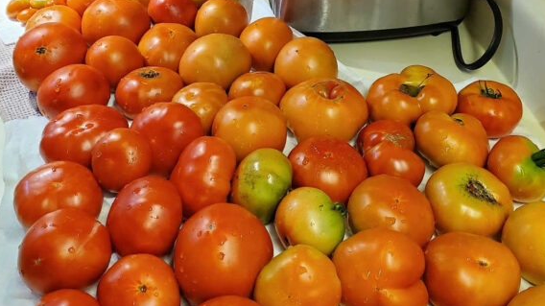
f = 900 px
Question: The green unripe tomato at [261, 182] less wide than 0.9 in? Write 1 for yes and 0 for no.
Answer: 0

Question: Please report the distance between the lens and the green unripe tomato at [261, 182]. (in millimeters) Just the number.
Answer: 771

